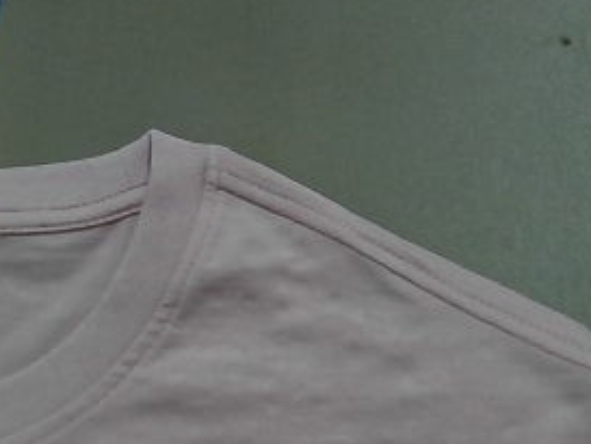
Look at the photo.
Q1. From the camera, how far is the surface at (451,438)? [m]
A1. The depth is 0.263 m.

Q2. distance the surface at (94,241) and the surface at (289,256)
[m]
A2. Somewhere around 0.058 m.

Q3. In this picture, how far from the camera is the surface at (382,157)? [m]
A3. It's about 0.298 m away.

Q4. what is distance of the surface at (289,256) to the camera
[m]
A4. About 0.285 m.

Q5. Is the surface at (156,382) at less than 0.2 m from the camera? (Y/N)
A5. N

